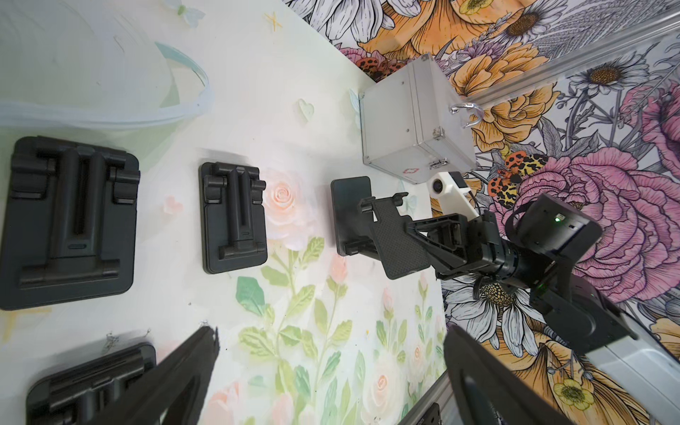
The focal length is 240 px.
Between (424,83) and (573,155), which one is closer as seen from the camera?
(424,83)

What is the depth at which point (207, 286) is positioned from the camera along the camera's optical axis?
0.829 ft

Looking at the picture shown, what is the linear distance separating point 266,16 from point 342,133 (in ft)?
0.699

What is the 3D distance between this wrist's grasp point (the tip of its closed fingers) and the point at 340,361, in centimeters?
32.7

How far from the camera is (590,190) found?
1.882 ft

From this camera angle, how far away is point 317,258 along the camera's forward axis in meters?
0.371

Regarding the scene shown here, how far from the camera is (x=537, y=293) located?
0.301 meters

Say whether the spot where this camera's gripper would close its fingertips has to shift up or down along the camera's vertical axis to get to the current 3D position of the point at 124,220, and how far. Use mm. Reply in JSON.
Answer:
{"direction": "up", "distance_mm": 39}

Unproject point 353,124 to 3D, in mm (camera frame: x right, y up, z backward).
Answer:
(43, 162, -505)

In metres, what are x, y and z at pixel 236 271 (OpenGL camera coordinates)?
(-0.112, -0.071, -0.277)

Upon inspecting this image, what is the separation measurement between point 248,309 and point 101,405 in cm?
13.0

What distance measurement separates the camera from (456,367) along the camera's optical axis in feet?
0.299

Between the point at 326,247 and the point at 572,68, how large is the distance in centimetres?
76.0

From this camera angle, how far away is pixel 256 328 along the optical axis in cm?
28.3

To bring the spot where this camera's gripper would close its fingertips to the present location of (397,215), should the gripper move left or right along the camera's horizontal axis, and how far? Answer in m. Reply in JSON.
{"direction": "right", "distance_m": 0.086}

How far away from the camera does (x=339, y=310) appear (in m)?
0.387

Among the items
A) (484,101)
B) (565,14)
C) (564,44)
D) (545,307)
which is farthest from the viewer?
(484,101)

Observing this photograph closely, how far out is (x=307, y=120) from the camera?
0.405 m

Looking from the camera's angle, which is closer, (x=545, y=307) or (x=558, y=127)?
(x=545, y=307)

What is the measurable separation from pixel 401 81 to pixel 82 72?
453 mm

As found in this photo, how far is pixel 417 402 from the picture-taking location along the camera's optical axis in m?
0.510

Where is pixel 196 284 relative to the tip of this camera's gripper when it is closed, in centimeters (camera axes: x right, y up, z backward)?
(-14.1, -2.6, -15.0)

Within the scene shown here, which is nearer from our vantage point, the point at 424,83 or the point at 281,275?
the point at 281,275

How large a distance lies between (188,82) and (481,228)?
1.258 feet

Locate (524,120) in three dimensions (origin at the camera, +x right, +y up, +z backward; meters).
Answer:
(0.540, 0.224, -0.669)

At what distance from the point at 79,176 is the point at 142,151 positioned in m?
0.058

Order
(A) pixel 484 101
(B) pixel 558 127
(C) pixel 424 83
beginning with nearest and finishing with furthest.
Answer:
(C) pixel 424 83 → (B) pixel 558 127 → (A) pixel 484 101
